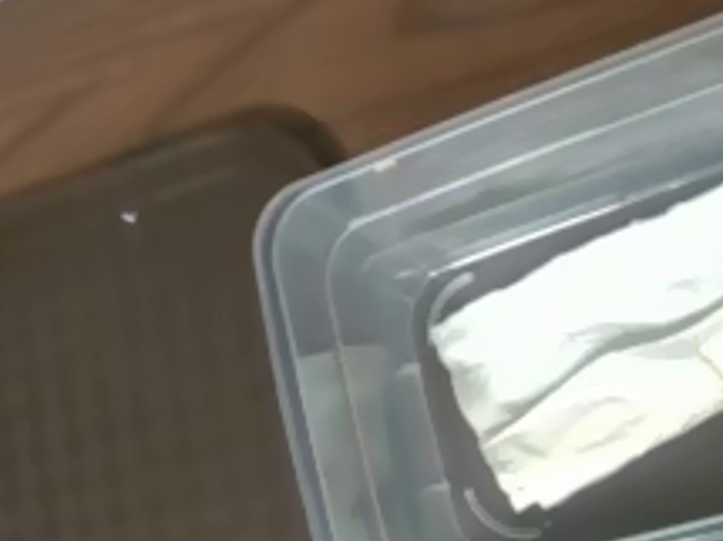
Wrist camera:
Between pixel (x=425, y=515) and pixel (x=193, y=253), the more distant from the lens is pixel (x=193, y=253).
From the viewpoint of this photo, pixel (x=220, y=42) is 0.484 m away.
Between pixel (x=623, y=351) and pixel (x=341, y=35), the distance is 0.184 m.
Looking through the camera, pixel (x=213, y=300) is about 0.455 m away.
